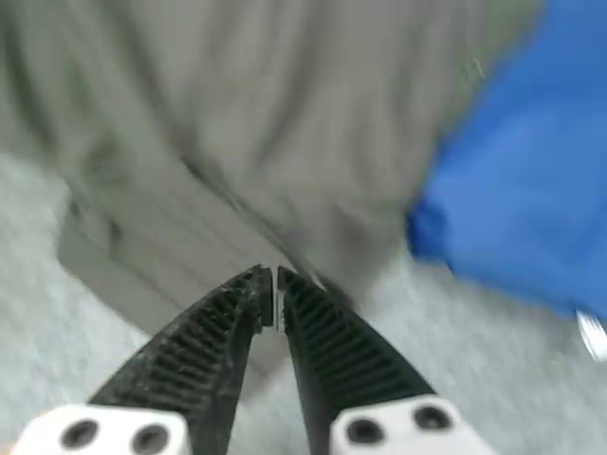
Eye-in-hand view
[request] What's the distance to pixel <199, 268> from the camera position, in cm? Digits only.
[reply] 19.6
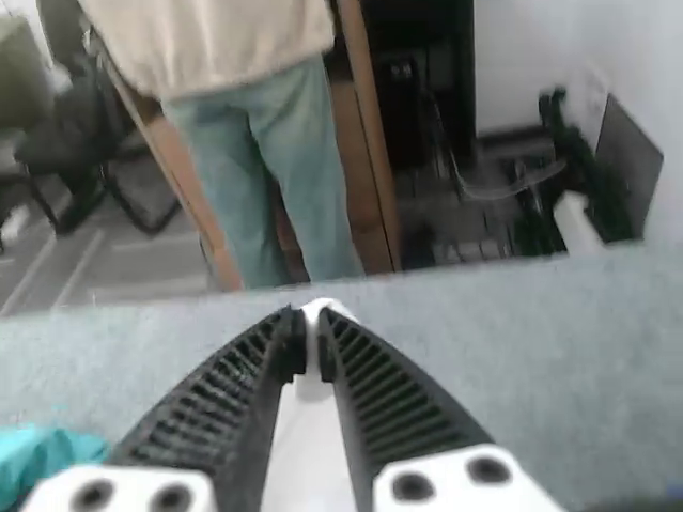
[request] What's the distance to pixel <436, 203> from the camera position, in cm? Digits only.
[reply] 153.4
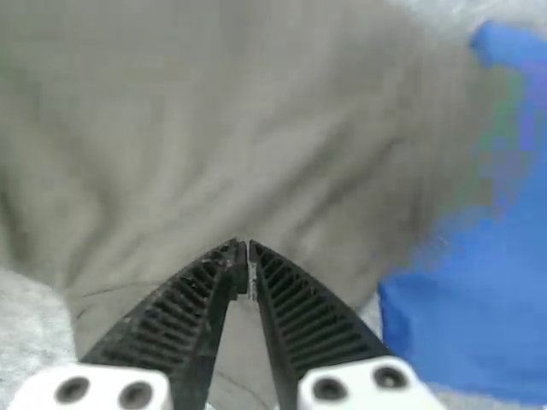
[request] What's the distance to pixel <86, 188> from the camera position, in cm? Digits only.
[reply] 17.2
